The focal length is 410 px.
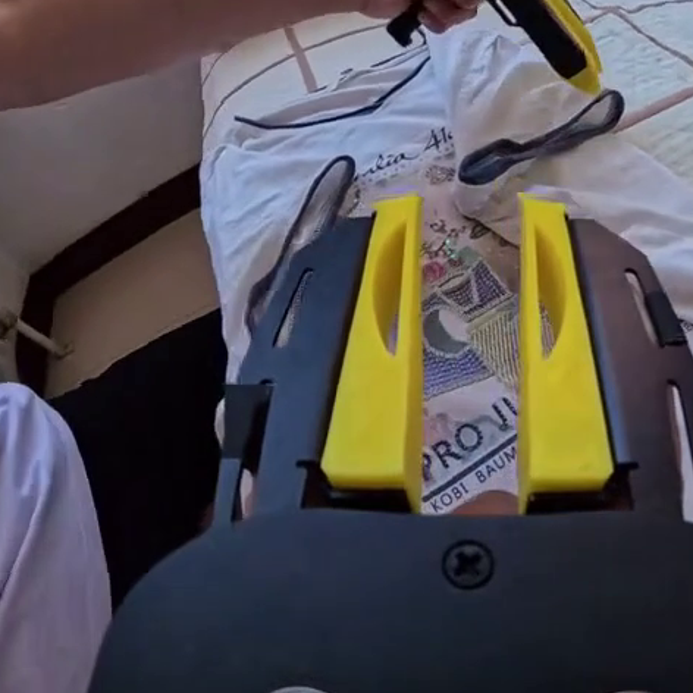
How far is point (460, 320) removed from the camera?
24.8cm

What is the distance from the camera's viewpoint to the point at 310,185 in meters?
0.347

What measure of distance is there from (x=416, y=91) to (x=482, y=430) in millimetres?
331

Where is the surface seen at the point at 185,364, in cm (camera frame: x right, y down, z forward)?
(-20.3, 2.8, 52.0)

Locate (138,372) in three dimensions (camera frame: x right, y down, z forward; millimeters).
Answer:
(-263, 40, 510)

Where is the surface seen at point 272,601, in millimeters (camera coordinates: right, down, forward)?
(-12, 34, 53)

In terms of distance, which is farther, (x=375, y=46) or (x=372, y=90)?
(x=375, y=46)

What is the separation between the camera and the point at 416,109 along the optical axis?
1.134 ft

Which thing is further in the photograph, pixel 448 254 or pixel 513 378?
pixel 448 254

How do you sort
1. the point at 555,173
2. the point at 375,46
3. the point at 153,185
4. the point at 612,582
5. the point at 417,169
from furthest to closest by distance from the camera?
the point at 153,185, the point at 375,46, the point at 417,169, the point at 555,173, the point at 612,582

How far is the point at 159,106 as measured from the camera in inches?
46.96

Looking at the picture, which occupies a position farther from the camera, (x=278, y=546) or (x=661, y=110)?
(x=661, y=110)

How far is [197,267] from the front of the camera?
137.8 centimetres

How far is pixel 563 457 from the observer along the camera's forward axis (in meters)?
0.061

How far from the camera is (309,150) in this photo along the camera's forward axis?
373 mm

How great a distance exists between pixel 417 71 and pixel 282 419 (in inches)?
16.83

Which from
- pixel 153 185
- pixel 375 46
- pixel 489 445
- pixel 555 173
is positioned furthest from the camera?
pixel 153 185

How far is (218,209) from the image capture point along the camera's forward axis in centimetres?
38.5

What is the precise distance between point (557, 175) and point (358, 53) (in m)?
0.347

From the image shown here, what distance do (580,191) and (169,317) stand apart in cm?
131.6

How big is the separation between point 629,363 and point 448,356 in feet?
0.578

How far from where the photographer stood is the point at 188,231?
4.861 ft
